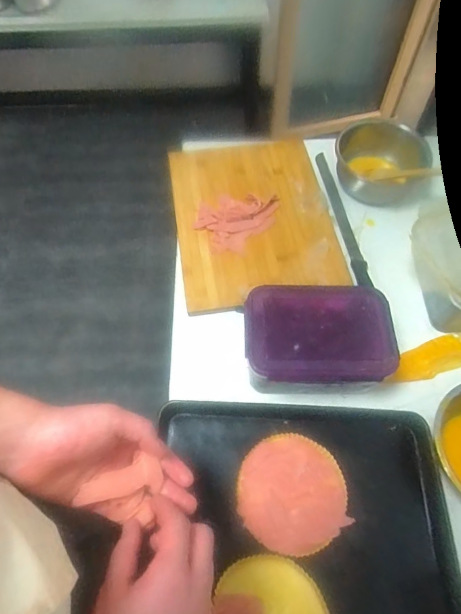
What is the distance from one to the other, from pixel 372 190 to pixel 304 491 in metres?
0.57

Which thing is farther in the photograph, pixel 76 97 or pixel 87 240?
pixel 76 97

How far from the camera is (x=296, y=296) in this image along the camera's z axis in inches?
23.88

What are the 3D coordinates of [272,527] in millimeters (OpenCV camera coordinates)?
(55, 291, 536)

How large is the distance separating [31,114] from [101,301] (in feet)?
4.60

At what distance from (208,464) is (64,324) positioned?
1.31m

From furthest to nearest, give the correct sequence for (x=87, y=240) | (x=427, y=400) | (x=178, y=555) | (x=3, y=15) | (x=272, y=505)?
(x=87, y=240) → (x=3, y=15) → (x=427, y=400) → (x=272, y=505) → (x=178, y=555)

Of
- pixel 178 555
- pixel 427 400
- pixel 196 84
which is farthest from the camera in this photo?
pixel 196 84

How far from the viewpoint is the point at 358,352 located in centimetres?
55.1

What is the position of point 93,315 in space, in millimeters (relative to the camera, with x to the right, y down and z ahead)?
(-584, 36, 1727)

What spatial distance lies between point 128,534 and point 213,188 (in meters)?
0.65

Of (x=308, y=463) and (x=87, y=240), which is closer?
(x=308, y=463)

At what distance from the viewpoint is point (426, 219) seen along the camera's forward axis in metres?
0.66

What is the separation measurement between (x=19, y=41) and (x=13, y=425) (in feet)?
5.93

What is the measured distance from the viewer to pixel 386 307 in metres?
0.59

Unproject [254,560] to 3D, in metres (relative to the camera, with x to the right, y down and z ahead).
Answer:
(0.031, 0.324, 0.520)

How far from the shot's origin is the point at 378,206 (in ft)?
2.66

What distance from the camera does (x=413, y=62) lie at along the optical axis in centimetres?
195.2

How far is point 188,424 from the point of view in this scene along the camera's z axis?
0.61 metres

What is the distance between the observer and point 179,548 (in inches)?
13.20

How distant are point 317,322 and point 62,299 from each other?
1454 millimetres

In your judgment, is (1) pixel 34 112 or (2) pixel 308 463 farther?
(1) pixel 34 112

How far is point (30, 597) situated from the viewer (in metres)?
0.24
